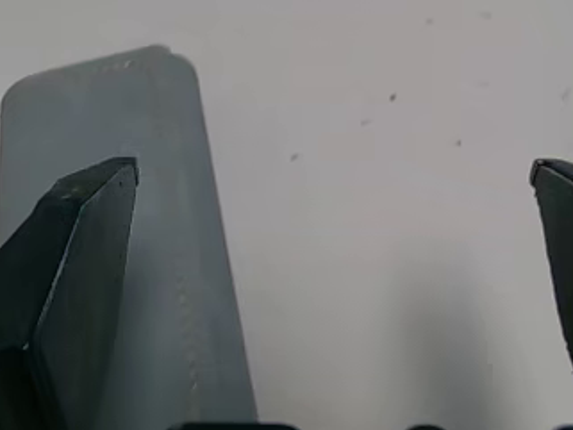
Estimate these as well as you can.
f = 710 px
Operator: the depth at the point at (489, 402), in centimeters?
Robot: 16.3
Operator: What's the range from the camera to the point at (8, 38), in centimeters?
Robot: 24.5
Operator: What is the true 3D distance from the point at (400, 355) to the point at (257, 152), in centimeters?
Robot: 7.2
